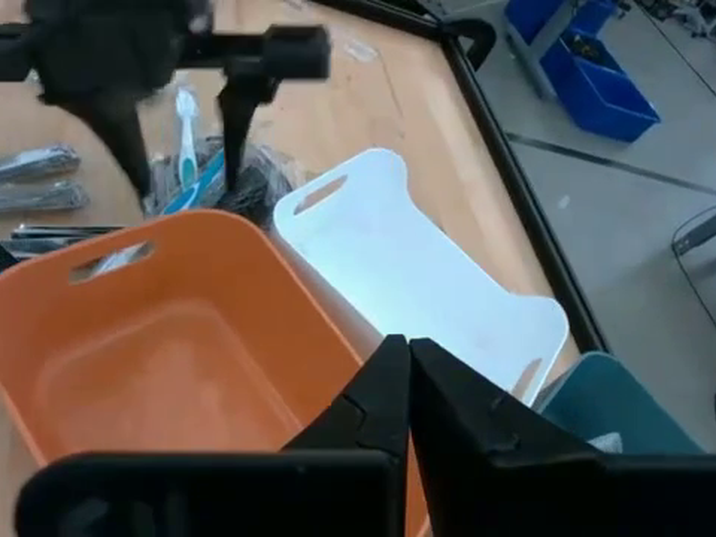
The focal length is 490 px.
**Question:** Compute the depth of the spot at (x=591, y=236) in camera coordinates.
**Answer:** 225.2 cm.

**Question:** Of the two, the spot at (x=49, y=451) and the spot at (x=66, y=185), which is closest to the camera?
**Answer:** The spot at (x=49, y=451).

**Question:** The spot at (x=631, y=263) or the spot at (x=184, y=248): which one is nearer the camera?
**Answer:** The spot at (x=184, y=248).

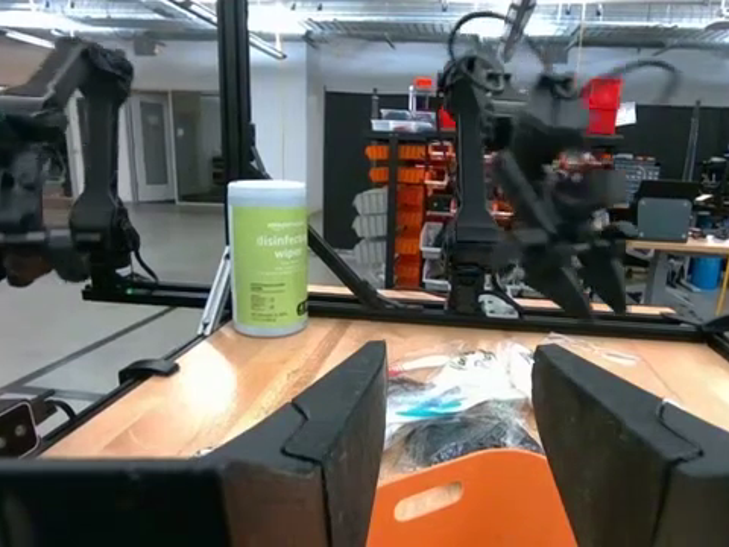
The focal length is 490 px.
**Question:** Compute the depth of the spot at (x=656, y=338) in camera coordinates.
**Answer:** 70.2 cm.

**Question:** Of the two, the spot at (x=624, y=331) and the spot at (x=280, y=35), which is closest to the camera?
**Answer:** The spot at (x=624, y=331).

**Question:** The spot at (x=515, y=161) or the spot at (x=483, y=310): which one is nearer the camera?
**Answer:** The spot at (x=515, y=161).

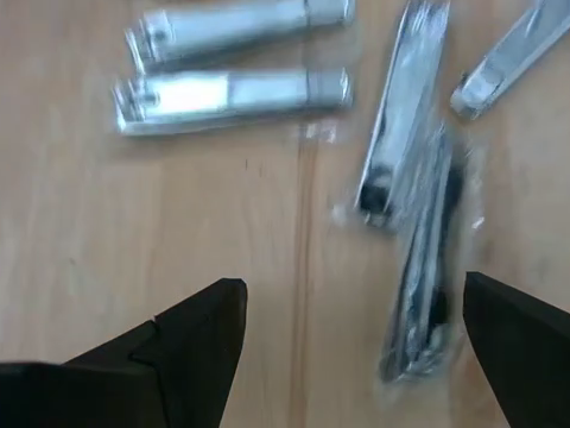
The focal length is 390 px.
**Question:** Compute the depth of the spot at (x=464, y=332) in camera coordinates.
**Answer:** 11.2 cm.

